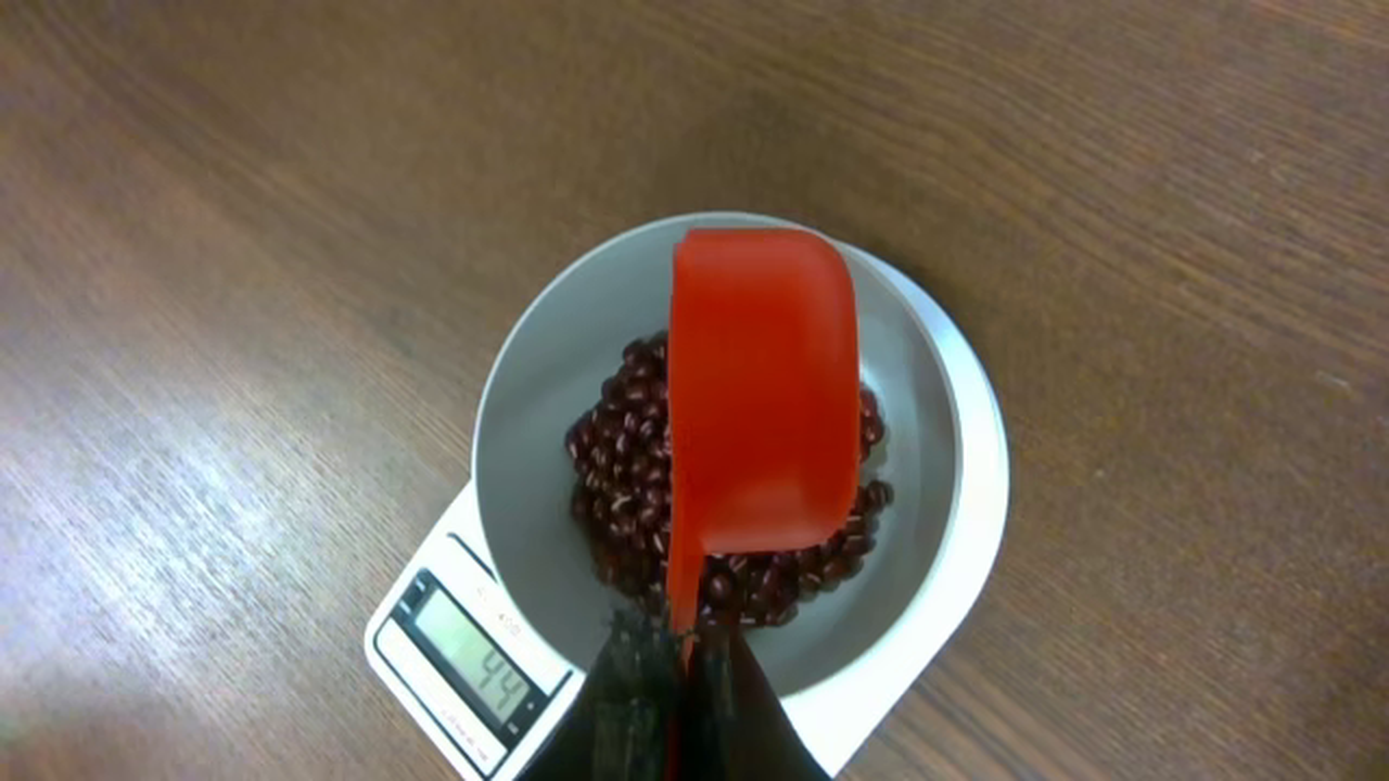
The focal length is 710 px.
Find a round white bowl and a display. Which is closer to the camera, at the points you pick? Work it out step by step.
Round white bowl: at (600, 306), depth ≈ 20.0 cm
Display: at (445, 625), depth ≈ 24.9 cm
Depths: 20.0 < 24.9
Closer: round white bowl
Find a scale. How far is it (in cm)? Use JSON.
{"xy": [485, 686], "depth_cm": 24.1}
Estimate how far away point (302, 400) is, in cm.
30.9
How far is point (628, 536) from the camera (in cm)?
20.4
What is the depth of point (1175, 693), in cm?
20.5
